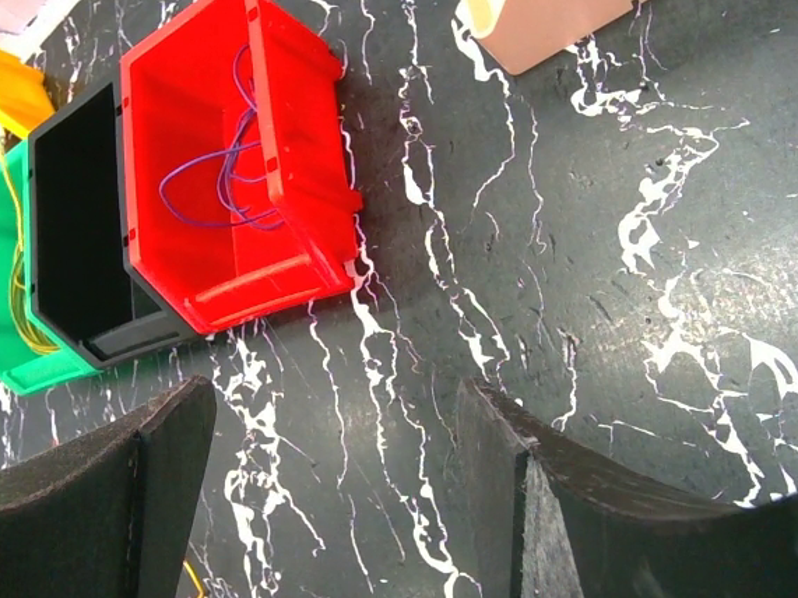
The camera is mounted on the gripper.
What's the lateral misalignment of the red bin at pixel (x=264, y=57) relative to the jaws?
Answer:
4.0 cm left, approximately.
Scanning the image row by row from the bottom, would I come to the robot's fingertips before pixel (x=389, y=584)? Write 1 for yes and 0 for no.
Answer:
0.
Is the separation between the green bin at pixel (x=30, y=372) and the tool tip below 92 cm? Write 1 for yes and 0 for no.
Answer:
1
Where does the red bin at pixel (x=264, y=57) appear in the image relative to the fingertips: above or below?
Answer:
In the image, the red bin at pixel (x=264, y=57) is above the fingertips.
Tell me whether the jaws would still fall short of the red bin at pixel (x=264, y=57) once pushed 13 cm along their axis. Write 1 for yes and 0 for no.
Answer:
1
